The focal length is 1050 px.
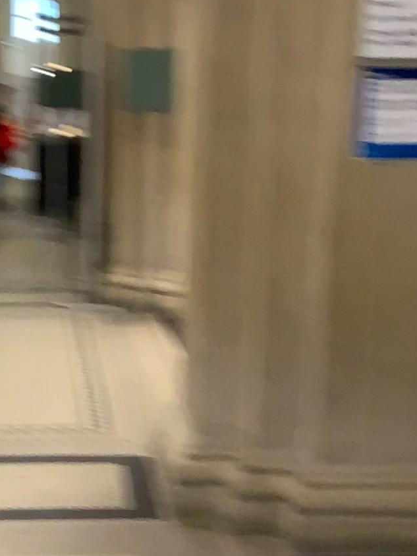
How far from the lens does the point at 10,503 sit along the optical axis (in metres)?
3.80

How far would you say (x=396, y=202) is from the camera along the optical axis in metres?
3.50

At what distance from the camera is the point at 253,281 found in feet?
12.1

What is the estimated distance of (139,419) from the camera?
4828 mm

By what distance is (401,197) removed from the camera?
3495 mm

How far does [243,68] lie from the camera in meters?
3.62

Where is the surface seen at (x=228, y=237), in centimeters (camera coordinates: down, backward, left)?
(-14, -373, -7)

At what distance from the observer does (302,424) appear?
363 centimetres

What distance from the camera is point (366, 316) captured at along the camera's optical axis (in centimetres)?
355

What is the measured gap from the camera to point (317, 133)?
3.50 meters
